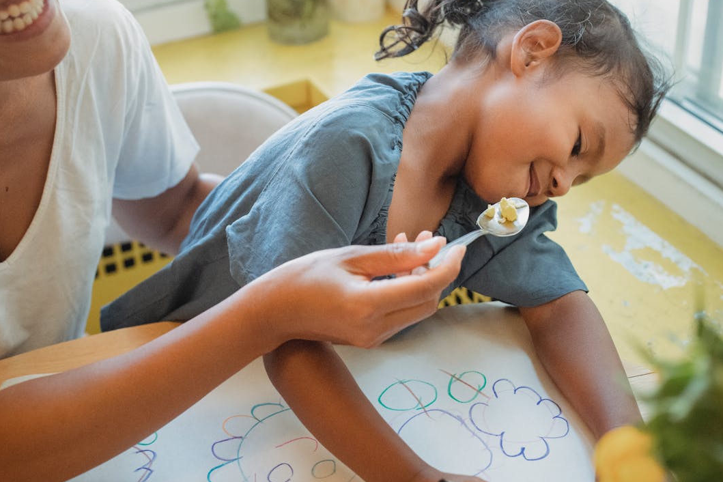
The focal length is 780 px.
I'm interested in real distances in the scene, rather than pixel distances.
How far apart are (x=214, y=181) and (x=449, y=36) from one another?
0.38 meters

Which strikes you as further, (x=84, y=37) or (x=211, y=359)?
(x=84, y=37)

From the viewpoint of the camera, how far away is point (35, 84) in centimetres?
75

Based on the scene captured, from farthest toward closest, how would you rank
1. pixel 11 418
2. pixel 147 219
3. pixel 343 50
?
pixel 343 50
pixel 147 219
pixel 11 418

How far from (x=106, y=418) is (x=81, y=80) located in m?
0.37

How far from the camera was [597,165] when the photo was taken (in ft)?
2.61

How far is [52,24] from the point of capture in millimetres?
633

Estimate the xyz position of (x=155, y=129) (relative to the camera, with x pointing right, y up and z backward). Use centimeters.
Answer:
(-24, 13, -92)

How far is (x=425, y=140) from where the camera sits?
785 millimetres

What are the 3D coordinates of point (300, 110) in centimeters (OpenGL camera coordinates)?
(-11, 24, -146)

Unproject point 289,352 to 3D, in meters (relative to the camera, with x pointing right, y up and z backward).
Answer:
(-0.06, -0.09, -0.65)

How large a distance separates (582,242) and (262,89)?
2.09 feet

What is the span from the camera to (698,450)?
0.81 feet

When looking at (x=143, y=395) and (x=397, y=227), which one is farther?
(x=397, y=227)

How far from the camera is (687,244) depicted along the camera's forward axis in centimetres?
97

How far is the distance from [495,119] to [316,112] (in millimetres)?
173

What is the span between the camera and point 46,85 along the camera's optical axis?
761 mm

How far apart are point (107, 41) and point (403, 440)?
0.51 metres

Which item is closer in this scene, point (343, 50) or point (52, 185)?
point (52, 185)

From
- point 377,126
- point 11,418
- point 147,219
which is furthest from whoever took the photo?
point 147,219

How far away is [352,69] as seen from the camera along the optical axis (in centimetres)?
140

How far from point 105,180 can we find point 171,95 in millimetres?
162

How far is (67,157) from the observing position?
771 millimetres
